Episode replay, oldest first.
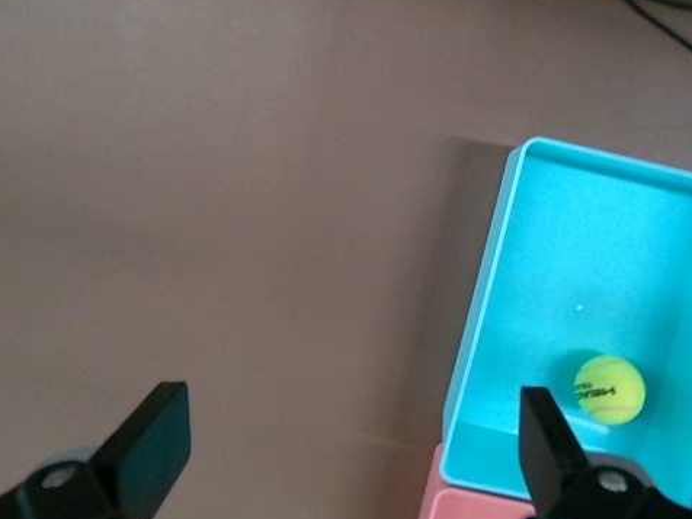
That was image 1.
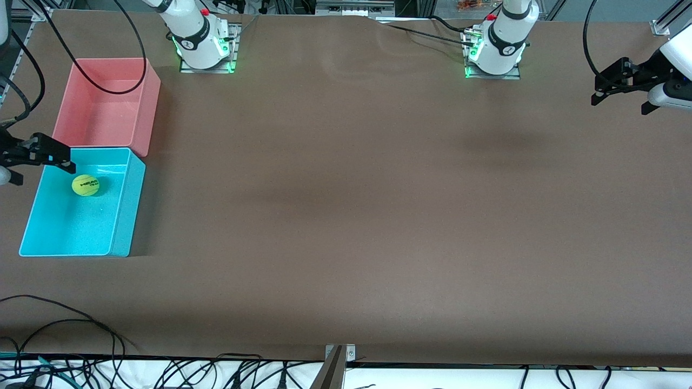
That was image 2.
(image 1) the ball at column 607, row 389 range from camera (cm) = 54
